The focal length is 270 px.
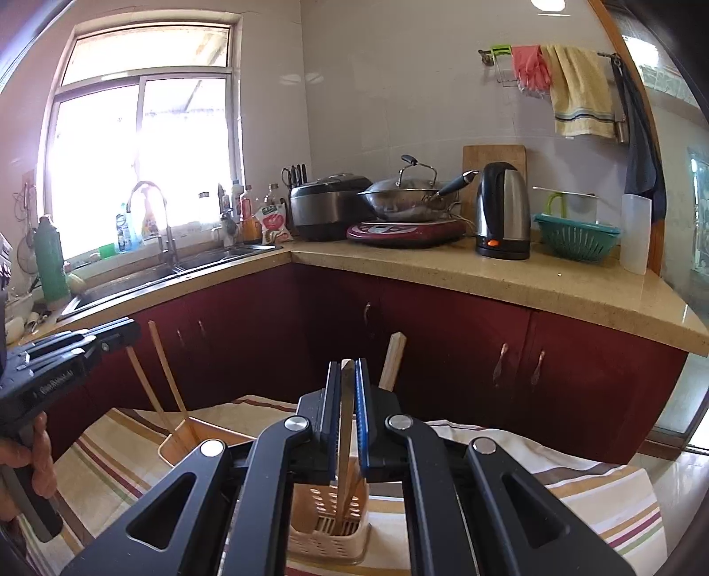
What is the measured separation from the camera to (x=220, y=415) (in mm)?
447

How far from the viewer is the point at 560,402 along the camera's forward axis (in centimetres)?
38.1

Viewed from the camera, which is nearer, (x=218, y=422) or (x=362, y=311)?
(x=218, y=422)

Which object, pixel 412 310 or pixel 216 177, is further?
pixel 216 177

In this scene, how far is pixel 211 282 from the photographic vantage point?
0.679 meters

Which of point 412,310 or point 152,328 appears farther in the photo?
point 412,310

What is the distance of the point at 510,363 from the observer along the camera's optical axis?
44.1 cm

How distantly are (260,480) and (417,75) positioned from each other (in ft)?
4.367

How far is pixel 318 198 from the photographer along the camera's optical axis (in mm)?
886

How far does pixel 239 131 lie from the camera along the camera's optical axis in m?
1.138

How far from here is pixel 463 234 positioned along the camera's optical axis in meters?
0.826

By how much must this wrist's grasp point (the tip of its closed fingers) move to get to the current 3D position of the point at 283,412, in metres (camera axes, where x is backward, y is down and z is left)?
(-0.321, 0.159, 0.113)

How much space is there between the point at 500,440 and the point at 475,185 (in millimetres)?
834

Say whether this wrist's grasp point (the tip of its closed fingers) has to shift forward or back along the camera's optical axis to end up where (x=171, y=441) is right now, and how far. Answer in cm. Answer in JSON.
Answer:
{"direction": "forward", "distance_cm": 6.3}

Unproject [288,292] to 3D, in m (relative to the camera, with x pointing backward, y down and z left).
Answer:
(-0.883, -0.037, 0.189)

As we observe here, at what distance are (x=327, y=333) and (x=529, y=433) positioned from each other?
64.4 cm

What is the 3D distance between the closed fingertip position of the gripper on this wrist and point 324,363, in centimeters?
82.5

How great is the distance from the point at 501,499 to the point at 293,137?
1.697m

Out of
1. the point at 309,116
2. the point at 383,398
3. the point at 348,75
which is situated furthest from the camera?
the point at 309,116

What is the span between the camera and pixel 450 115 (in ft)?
2.709

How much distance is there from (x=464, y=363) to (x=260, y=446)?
1.767ft

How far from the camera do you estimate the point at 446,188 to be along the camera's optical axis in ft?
1.994

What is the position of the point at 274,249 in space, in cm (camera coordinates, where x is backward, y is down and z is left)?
(-89.8, -18.7, 24.5)

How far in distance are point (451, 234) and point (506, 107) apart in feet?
1.880

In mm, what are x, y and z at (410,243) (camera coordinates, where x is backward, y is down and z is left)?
(-692, -159, -169)

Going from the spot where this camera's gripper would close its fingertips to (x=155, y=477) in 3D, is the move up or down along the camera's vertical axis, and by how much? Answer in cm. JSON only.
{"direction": "down", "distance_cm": 22.5}

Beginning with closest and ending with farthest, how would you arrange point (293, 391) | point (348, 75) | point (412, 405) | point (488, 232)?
point (488, 232)
point (412, 405)
point (293, 391)
point (348, 75)
